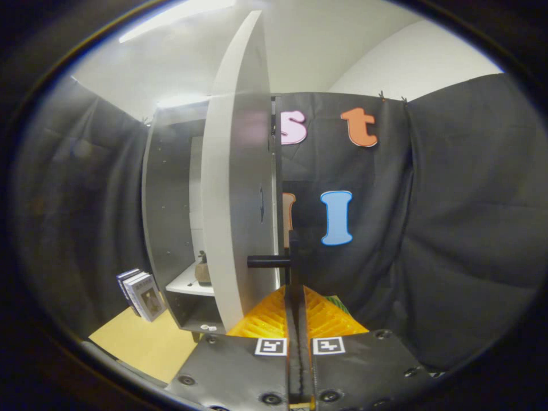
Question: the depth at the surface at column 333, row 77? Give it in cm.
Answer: I'd say 148.3 cm.

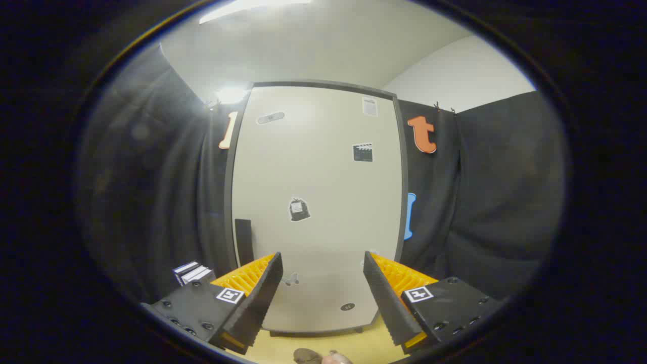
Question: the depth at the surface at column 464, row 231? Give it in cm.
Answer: I'd say 65.3 cm.

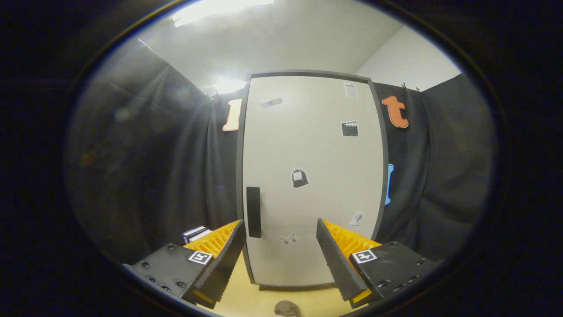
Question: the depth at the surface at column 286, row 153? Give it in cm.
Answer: I'd say 28.1 cm.

